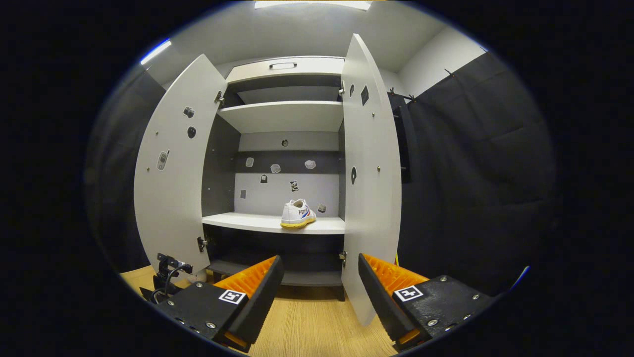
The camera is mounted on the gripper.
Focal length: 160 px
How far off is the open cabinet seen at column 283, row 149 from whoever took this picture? roughly 72.6 cm
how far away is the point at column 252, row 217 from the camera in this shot roughly 57.9 cm
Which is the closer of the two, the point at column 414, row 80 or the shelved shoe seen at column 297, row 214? the shelved shoe seen at column 297, row 214
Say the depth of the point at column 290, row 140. roughly 73.1 cm
